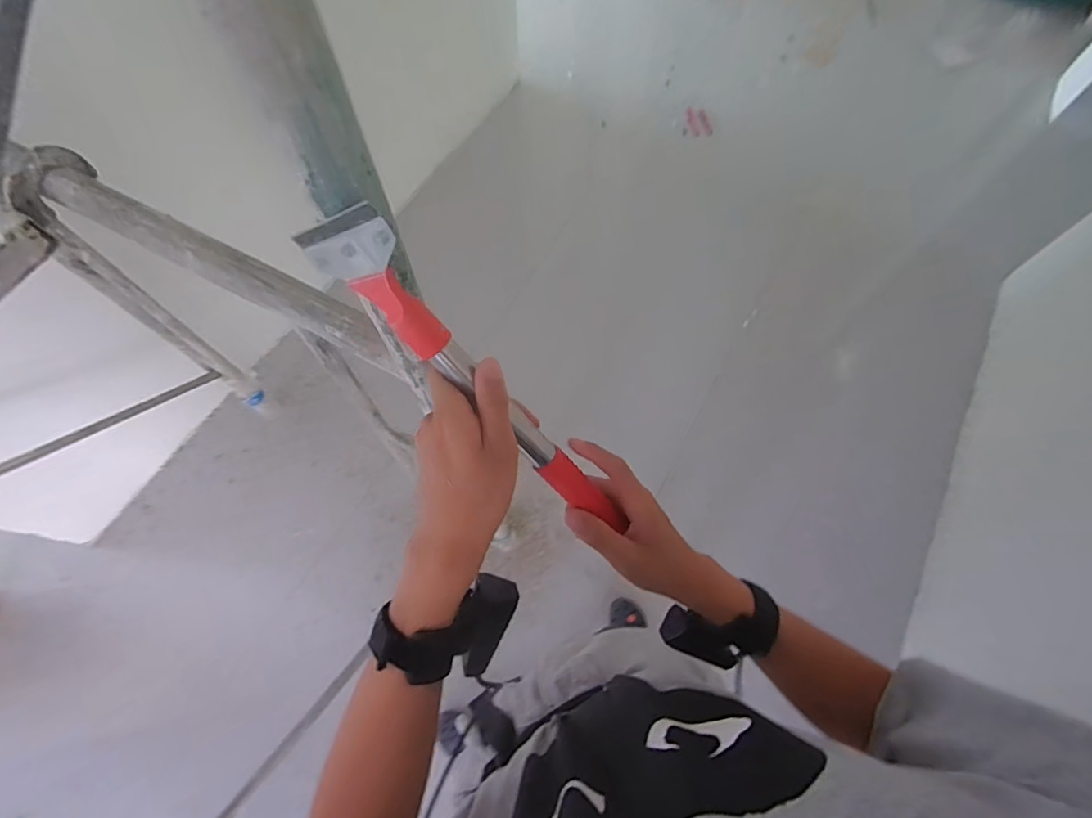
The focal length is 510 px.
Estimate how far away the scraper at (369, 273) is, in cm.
34.7
